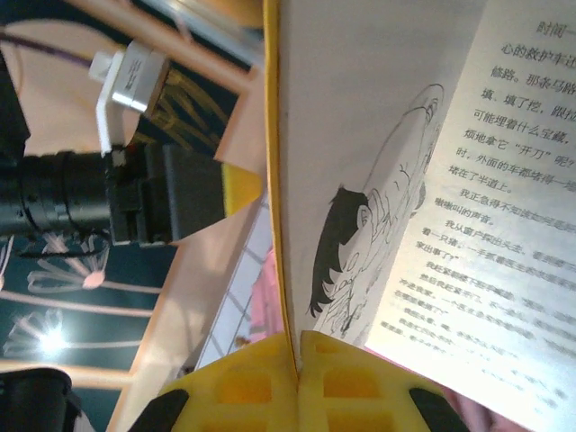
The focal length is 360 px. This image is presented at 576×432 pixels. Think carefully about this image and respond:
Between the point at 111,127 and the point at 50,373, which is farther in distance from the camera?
the point at 50,373

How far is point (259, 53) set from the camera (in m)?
0.722

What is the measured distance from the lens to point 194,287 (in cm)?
80.7

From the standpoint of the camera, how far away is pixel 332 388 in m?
0.071

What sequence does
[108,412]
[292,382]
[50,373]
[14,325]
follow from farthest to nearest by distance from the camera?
[108,412]
[14,325]
[50,373]
[292,382]

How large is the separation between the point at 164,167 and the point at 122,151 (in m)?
0.031

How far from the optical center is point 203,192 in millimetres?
220

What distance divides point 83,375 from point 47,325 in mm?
140

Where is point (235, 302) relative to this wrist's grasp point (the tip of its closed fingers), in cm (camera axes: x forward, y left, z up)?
(61.8, 10.7, -13.2)

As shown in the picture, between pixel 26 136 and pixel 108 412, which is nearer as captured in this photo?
pixel 26 136

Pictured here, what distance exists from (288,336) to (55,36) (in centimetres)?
72.8

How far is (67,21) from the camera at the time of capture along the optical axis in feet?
1.948

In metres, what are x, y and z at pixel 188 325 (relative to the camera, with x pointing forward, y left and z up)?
(0.823, 0.230, -0.245)

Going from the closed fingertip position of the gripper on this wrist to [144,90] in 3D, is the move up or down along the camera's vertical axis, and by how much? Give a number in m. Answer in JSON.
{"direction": "up", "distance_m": 0.120}

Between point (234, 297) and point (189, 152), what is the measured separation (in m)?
0.547

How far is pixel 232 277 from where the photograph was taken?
754mm

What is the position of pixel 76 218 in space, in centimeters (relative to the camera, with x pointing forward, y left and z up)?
(23.6, 14.1, 0.1)

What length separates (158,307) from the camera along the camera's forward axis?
783 mm

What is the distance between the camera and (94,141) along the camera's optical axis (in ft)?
2.147

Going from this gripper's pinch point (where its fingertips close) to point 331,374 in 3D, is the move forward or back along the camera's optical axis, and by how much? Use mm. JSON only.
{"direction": "back", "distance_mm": 23}

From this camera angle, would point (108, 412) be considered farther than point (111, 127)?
Yes

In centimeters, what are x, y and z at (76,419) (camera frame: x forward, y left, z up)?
(39.4, 23.6, -22.4)

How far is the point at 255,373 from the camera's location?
70mm

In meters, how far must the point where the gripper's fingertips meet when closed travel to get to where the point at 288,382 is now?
0.028

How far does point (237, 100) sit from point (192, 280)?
1.334 ft

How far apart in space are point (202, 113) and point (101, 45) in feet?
0.684

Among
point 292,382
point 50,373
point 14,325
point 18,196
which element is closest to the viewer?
point 292,382
